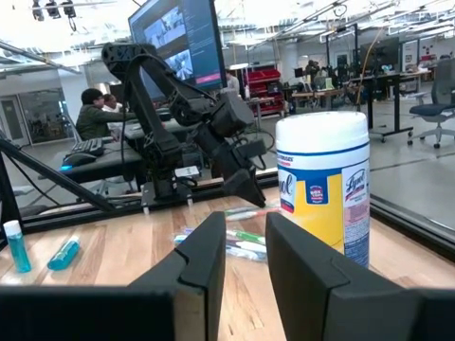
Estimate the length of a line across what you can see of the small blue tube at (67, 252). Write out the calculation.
Real span ≈ 7.4 cm
Edges: (53, 270), (78, 240)
Span in the image = √((78 - 53)² + (270 - 240)²) = 39 px
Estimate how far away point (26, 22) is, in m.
4.55
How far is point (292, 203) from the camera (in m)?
0.37
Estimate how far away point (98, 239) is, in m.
0.64
